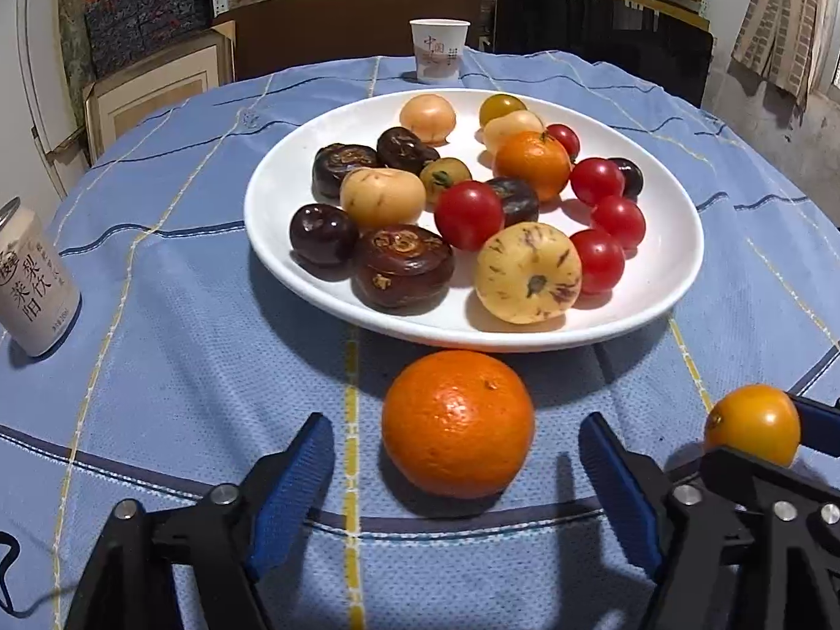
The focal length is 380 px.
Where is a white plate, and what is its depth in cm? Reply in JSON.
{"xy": [666, 264], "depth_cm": 16.9}
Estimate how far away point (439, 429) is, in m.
0.096
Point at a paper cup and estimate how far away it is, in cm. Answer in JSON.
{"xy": [437, 40], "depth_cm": 35.0}
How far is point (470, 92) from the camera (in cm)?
26.9
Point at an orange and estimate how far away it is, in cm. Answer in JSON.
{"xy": [458, 416], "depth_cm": 9.8}
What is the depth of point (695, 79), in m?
1.145
